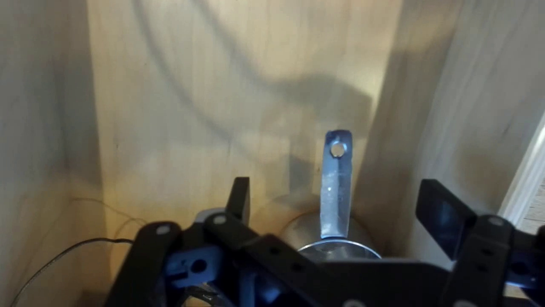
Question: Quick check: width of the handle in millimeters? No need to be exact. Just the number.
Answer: 15

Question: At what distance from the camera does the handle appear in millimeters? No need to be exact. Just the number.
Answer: 163

